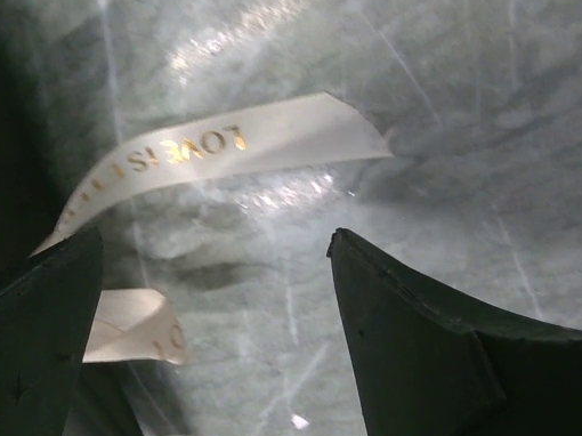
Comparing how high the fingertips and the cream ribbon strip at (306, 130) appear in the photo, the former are lower.
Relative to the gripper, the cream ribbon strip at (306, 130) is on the right.
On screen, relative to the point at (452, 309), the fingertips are higher.
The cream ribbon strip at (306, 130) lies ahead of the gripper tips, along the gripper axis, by 3.9 centimetres.
